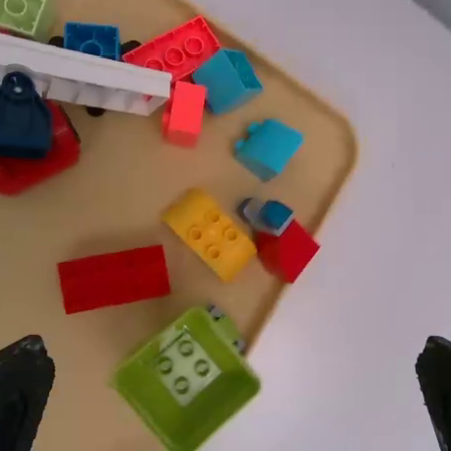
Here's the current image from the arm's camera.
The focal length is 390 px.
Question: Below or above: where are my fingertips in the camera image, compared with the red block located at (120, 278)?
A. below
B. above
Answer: A

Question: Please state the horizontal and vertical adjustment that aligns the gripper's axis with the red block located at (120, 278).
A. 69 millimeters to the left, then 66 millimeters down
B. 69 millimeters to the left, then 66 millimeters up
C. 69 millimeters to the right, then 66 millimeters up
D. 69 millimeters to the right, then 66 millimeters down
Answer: A

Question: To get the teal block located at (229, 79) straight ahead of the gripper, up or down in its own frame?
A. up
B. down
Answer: A

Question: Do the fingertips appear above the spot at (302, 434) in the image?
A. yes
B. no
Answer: A

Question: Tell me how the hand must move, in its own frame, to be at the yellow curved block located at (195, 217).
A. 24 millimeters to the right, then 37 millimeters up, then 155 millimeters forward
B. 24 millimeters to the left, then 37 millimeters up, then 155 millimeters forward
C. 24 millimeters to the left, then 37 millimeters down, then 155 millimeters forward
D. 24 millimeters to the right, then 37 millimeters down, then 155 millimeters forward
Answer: C

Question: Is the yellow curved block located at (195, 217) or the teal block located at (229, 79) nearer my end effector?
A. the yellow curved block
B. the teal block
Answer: A

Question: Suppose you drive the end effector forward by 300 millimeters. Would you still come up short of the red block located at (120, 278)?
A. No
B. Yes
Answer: A

